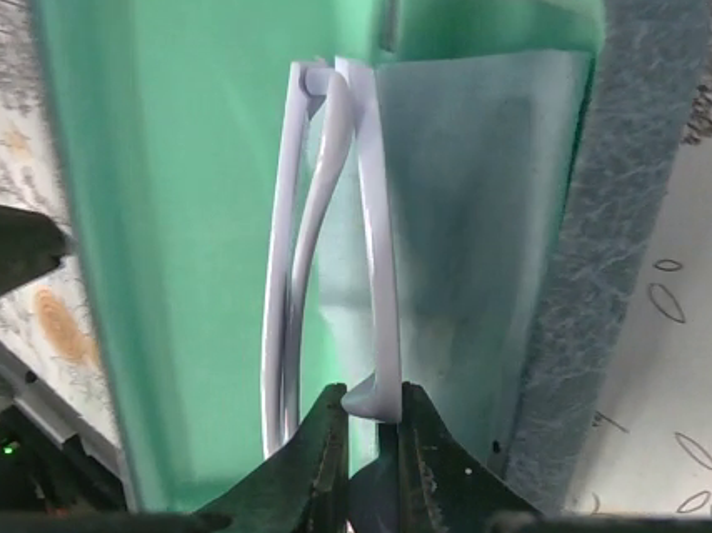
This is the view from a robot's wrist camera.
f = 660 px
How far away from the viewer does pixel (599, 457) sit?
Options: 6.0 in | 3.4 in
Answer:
6.0 in
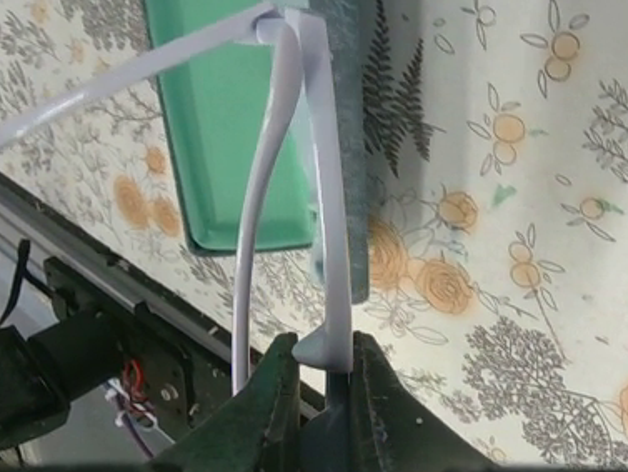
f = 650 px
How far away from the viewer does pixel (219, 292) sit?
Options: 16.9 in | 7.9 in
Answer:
16.9 in
